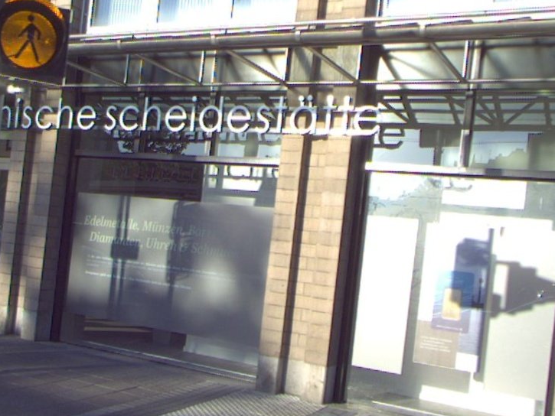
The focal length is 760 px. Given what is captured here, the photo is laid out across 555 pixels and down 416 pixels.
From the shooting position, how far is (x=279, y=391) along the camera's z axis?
24.7ft

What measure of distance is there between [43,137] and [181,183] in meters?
9.58

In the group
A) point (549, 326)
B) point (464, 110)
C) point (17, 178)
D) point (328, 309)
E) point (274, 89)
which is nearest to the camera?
point (549, 326)

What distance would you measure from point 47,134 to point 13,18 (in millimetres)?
5690

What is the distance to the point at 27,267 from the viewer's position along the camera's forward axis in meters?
9.06

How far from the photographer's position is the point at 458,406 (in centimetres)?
828

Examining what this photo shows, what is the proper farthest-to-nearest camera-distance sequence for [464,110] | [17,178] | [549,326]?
1. [17,178]
2. [464,110]
3. [549,326]

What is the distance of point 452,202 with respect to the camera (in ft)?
28.0

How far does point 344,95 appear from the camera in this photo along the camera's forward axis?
24.7 feet

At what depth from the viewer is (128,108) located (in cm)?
1037

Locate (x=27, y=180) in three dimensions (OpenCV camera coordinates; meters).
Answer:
(-3.15, -0.34, 9.28)

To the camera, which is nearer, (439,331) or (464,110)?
(439,331)

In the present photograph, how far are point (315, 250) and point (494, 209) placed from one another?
6.86 ft

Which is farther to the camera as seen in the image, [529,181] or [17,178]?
[17,178]

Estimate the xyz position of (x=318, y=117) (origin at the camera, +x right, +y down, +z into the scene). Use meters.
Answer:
(0.38, -0.87, 7.72)

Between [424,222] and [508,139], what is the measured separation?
1207mm

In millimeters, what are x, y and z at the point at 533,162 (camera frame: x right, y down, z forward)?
(2626, -446, 8232)

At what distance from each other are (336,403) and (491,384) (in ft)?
4.77

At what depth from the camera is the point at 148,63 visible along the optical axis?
7.25 m

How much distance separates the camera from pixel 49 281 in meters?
9.06

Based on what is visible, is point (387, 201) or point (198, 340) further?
point (198, 340)

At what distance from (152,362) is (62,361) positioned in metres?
1.15

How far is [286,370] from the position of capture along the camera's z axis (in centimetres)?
762
